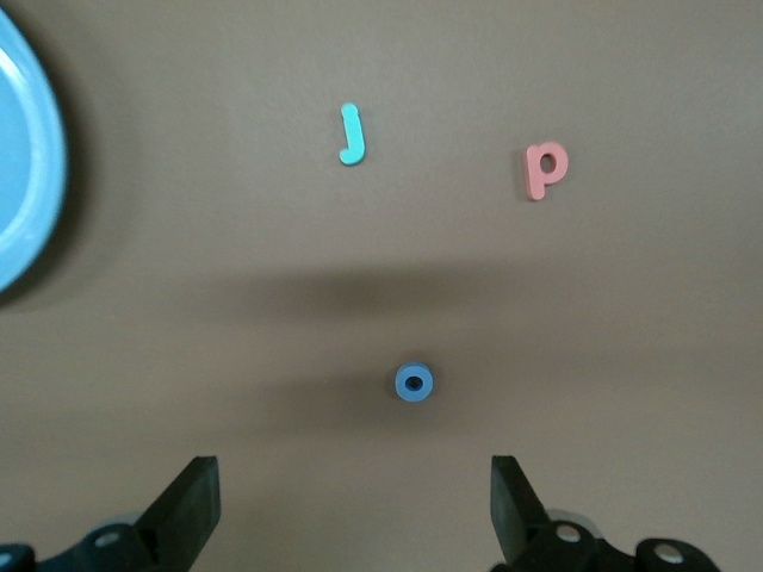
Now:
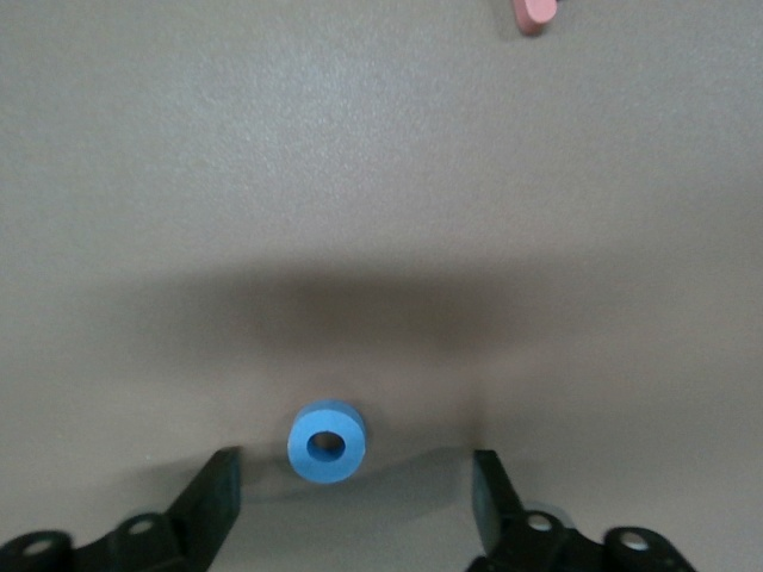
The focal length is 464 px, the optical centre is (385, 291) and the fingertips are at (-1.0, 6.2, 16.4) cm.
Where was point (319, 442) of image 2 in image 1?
[409, 381]
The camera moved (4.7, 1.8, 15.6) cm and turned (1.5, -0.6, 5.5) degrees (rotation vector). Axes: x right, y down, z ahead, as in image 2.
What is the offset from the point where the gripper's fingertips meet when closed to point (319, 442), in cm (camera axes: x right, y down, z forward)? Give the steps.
In image 1: (409, 381)
Lens distortion: small
Without the rotation = (409, 381) rotated by (-1.5, 0.6, -5.5) degrees = (423, 391)
Parallax in x = 423 - 319 = 104 px
Pixels from centre = 423 - 385 = 38 px
Depth = (focal length · move right - pixels from centre · move ahead) / parallax = (464 · 4.7 - 38 · 15.6) / 104 = (2180.8 - 592.8) / 104 = 1588 / 104 = 15.3 cm
Right of the camera = (x - centre x) · depth / focal length = (319 - 385) · 15.3 / 464 = -2.2 cm
Down from the camera = (y - centre y) · depth / focal length = (442 - 291) · 15.3 / 464 = 5.0 cm
From the fingertips = (right, down, depth) - fingertips = (-2.2, 5.0, 15.3) - (-1.0, 6.2, 16.4) = (-1.2, -1.2, -1.1) cm
Between the fingers? maybe
